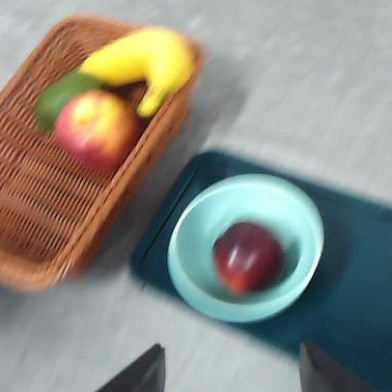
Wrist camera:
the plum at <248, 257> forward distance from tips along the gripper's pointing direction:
23.0cm
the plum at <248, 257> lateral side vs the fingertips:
right
